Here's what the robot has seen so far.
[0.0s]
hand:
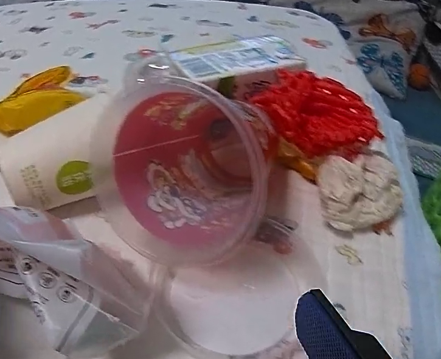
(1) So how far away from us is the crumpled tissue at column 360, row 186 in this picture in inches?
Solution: 8.9 in
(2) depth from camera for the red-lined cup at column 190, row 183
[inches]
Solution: 9.7 in
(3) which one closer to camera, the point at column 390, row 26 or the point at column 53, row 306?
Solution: the point at column 53, row 306
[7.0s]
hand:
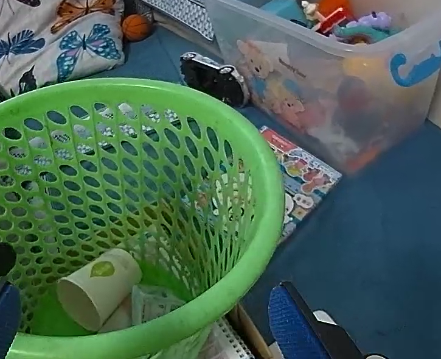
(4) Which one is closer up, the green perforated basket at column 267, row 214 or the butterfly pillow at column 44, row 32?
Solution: the green perforated basket
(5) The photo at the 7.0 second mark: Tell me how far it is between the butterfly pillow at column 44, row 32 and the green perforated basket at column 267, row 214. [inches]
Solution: 41.7 in
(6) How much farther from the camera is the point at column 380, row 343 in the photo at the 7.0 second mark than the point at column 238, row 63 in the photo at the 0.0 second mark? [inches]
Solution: 5.1 in
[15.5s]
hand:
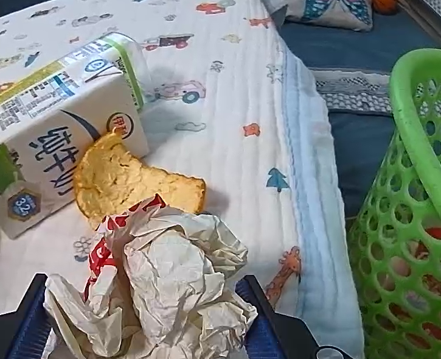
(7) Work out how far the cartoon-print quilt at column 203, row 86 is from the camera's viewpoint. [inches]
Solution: 11.1 in
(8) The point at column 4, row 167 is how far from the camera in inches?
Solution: 6.8 in
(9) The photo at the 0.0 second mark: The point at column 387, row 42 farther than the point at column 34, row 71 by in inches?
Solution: 28.0 in
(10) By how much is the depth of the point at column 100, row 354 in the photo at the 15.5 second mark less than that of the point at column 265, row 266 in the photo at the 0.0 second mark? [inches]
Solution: 5.3 in
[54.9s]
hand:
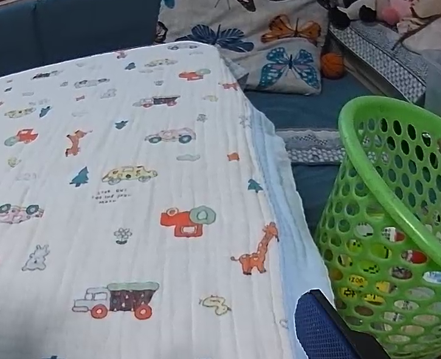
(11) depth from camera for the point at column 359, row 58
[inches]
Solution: 44.5 in
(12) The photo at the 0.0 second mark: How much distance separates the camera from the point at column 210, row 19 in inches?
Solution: 21.1 in
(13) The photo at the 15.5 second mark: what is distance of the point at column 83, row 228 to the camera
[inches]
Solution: 8.0 in
